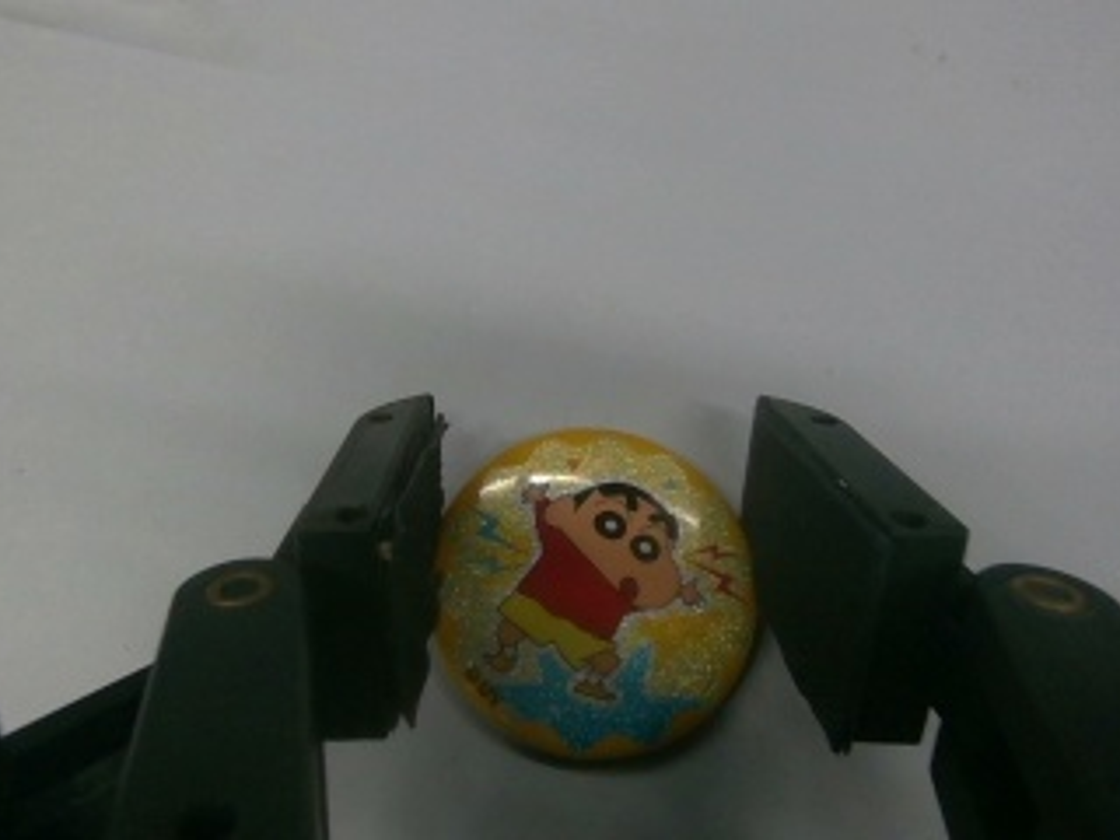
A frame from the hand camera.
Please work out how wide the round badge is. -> 1.4 in
